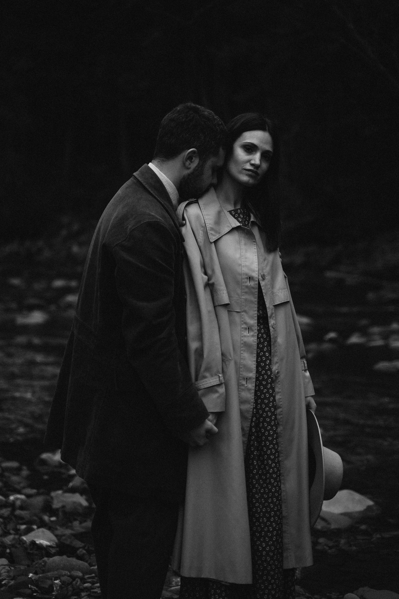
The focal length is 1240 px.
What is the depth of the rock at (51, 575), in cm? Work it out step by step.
Edge pixels: (34, 579), (68, 572)
Real size ≈ 13.4 cm
Apparent size = sqrt((68 - 34)^2 + (579 - 572)^2) = 35 px
Depth = focal length * real size / apparent size = 1240 * 13.4 / 35 = 474.7 cm
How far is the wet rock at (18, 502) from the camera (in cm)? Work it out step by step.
Edge pixels: (7, 499), (27, 499)
Real size ≈ 9.0 cm
Apparent size = 27 - 7 = 20 px
Depth = focal length * real size / apparent size = 1240 * 9.0 / 20 = 558.0 cm
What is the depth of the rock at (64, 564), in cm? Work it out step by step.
Edge pixels: (45, 565), (90, 568)
Real size ≈ 17.7 cm
Apparent size = sqrt((90 - 45)^2 + (568 - 565)^2) = 45 px
Depth = focal length * real size / apparent size = 1240 * 17.7 / 45 = 487.7 cm
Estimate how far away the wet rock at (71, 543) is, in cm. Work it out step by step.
Edge pixels: (59, 544), (84, 544)
Real size ≈ 10.5 cm
Apparent size = 84 - 59 = 25 px
Depth = focal length * real size / apparent size = 1240 * 10.5 / 25 = 520.8 cm
